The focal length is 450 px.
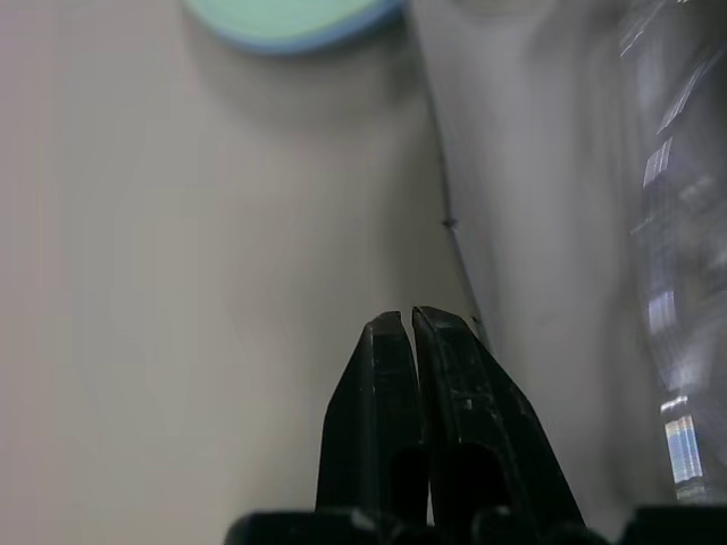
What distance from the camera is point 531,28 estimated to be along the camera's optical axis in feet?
0.423

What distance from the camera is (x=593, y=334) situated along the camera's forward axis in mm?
125

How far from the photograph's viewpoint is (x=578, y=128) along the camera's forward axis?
12.9cm

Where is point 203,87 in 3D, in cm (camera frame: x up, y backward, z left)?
(8.7, -20.6, 7.3)

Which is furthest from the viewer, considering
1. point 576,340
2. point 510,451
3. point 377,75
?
point 377,75

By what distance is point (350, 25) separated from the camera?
0.498ft

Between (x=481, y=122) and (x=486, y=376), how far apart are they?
91mm

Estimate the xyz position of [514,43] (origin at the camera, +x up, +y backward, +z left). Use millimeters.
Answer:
(68, -131, -44)

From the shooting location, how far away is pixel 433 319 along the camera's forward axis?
0.282ft

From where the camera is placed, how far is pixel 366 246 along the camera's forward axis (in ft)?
0.516

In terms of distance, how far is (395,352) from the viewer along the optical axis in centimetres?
7.6

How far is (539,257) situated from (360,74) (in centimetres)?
9.0

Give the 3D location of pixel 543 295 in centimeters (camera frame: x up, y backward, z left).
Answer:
(-0.6, -12.9, -5.2)

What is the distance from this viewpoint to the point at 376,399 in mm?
67

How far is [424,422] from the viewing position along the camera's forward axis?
64 millimetres

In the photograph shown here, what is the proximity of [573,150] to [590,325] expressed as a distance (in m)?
0.051

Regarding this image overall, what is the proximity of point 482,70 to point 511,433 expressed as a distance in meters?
0.111

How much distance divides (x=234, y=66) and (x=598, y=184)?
6.08 inches

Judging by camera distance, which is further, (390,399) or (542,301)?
(542,301)

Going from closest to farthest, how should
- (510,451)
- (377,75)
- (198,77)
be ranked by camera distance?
(510,451)
(377,75)
(198,77)

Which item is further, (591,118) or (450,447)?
(591,118)

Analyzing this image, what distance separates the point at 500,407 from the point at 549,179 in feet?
0.286
